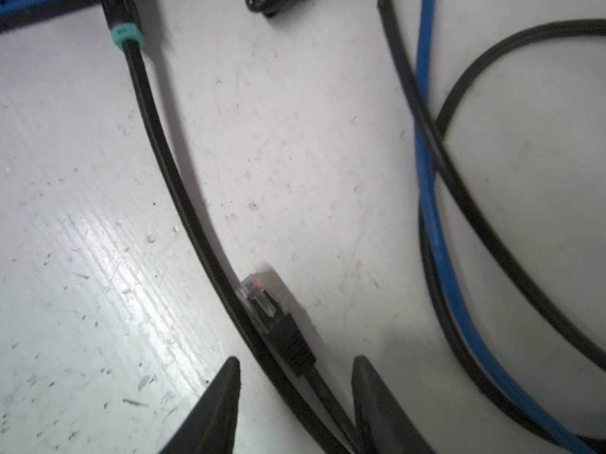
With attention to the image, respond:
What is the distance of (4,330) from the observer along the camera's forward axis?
4.33 inches

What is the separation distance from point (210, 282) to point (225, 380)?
0.045 m

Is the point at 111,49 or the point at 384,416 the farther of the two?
the point at 111,49

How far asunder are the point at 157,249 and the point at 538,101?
0.197 metres

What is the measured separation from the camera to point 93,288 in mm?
113

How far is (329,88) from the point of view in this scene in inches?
4.90

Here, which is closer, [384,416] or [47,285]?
[384,416]

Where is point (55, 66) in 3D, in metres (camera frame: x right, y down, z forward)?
(-0.119, -0.073, 0.119)

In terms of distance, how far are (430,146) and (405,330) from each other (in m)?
0.079

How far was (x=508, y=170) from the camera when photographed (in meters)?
0.126

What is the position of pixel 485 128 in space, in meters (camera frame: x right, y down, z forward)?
(0.090, -0.046, 0.127)

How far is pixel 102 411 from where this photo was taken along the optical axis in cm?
11.0

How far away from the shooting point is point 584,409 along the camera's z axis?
0.120 meters

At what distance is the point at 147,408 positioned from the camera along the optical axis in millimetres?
111

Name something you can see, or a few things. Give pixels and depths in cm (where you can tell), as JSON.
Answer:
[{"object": "black boot", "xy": [290, 341], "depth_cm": 10.6}, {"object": "bench", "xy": [53, 235], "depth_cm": 11.4}, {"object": "braided cable", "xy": [179, 204]}]

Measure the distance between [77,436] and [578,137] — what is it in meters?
0.266

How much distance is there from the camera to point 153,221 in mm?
116
